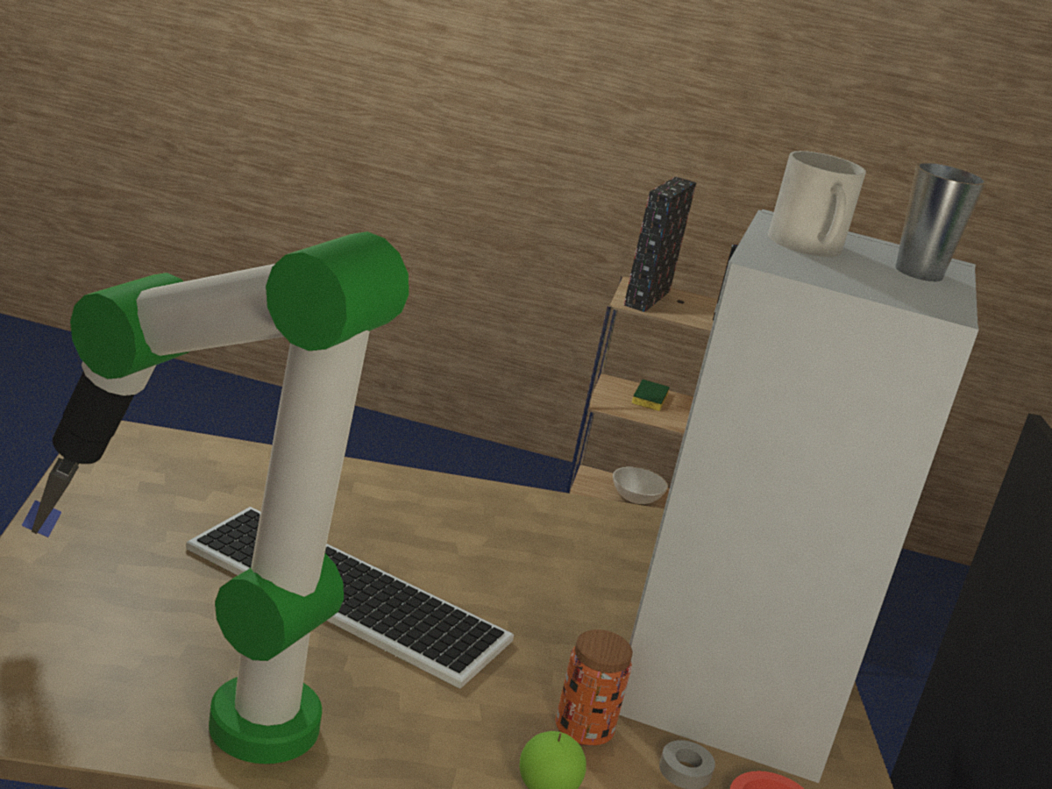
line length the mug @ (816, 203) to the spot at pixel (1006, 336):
2.57 m
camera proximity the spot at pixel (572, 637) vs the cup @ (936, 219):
the cup @ (936, 219)
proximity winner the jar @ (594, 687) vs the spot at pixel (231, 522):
the jar @ (594, 687)
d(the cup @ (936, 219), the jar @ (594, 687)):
0.64 m
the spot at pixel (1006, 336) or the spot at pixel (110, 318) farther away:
the spot at pixel (1006, 336)
